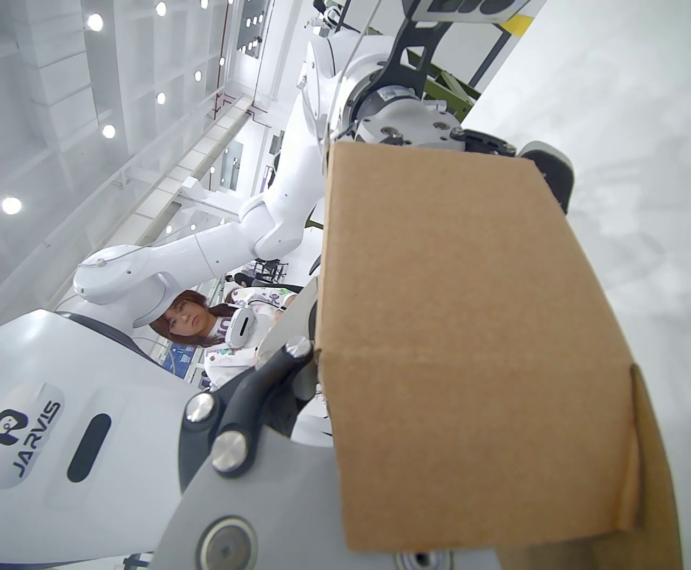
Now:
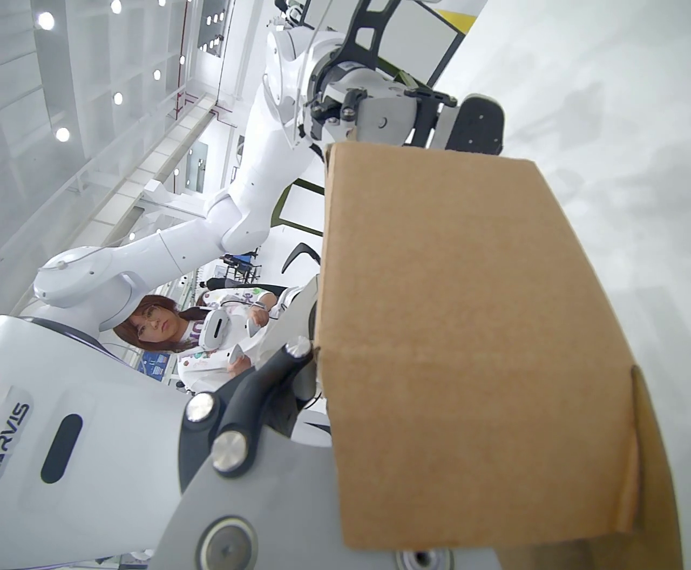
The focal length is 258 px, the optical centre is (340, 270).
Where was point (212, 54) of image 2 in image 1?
[251, 56]
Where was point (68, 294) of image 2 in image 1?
[106, 292]
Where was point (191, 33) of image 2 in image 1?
[231, 35]
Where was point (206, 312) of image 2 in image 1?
[234, 309]
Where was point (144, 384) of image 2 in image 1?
[170, 385]
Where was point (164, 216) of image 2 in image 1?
[199, 212]
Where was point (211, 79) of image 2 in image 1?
[249, 80]
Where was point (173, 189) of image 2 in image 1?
[209, 186]
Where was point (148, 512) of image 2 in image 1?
[168, 514]
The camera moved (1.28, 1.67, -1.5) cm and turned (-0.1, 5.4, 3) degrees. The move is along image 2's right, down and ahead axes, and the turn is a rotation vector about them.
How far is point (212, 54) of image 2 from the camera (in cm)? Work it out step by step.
Same point in image 1: (251, 56)
Lens distortion: too large to triangulate
Depth by eye ≈ 514.7 cm
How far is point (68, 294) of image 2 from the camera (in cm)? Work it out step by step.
Same point in image 1: (106, 292)
Lens distortion: too large to triangulate
Depth by eye ≈ 35.9 cm
